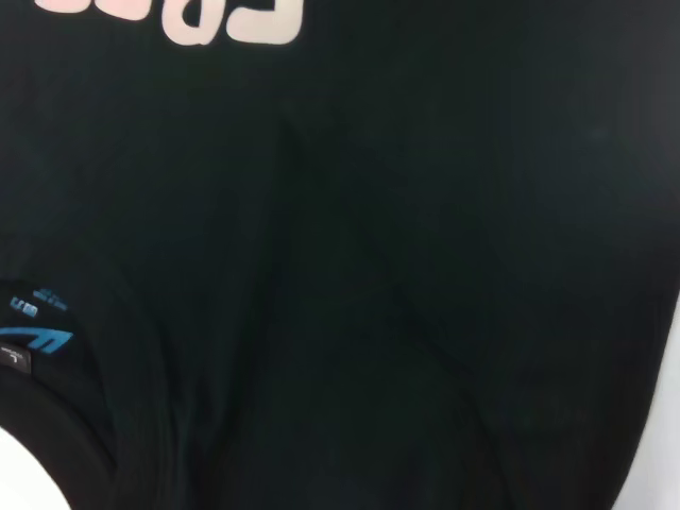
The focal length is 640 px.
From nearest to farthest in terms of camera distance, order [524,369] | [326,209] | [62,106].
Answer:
1. [524,369]
2. [326,209]
3. [62,106]

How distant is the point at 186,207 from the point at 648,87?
0.570 feet

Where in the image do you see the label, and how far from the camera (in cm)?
[37, 340], 28.0 cm

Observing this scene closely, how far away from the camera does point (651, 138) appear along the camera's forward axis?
198 millimetres

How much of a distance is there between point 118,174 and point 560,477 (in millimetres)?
211

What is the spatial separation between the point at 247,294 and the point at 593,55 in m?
0.15

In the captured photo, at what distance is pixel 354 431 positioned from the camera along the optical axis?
0.22 meters

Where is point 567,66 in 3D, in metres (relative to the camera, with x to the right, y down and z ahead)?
(0.072, -0.062, 0.212)

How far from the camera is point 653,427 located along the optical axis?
0.19 metres

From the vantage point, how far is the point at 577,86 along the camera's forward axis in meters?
0.21

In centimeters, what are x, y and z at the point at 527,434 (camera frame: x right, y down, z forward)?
(5.6, 5.5, 20.1)

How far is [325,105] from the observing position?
0.25 metres

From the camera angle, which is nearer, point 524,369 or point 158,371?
point 524,369

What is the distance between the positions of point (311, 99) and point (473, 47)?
2.49 inches

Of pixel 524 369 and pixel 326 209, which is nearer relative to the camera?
pixel 524 369

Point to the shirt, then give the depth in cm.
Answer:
[425,267], 22.1 cm

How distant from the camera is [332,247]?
235mm

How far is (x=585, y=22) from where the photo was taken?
0.695ft

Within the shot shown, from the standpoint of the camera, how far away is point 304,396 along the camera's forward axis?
0.23 meters
